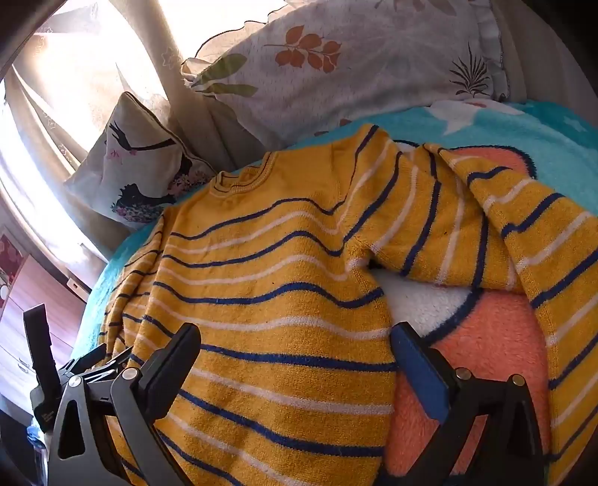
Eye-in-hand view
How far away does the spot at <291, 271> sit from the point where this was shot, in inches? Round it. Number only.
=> 6
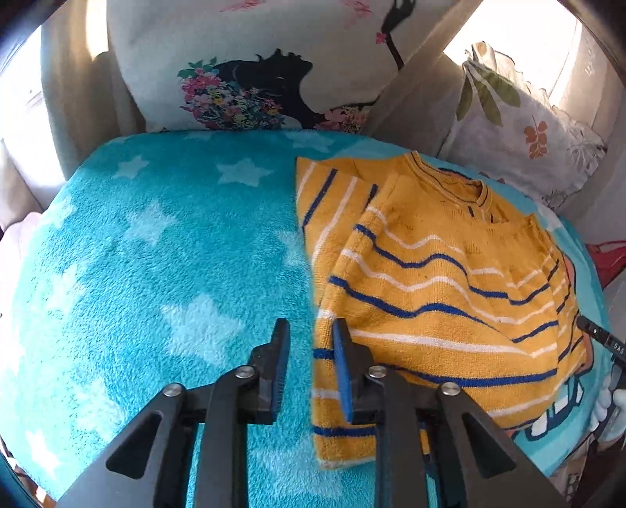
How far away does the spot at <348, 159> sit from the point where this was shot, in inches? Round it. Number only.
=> 10
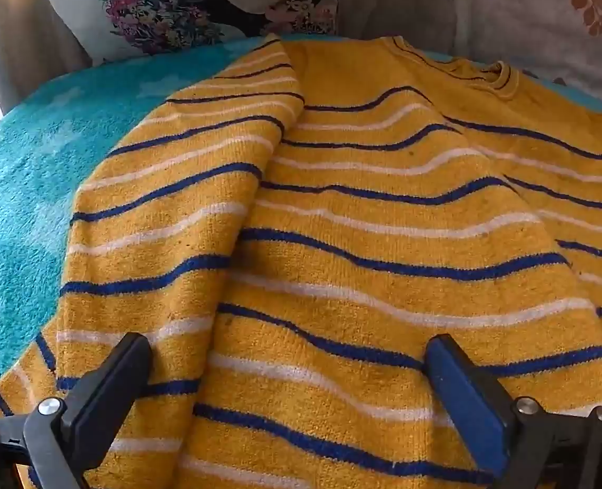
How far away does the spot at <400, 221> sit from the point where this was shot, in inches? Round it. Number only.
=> 6
